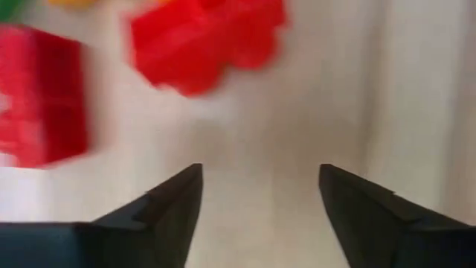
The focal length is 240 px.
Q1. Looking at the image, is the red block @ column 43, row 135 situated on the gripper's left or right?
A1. left

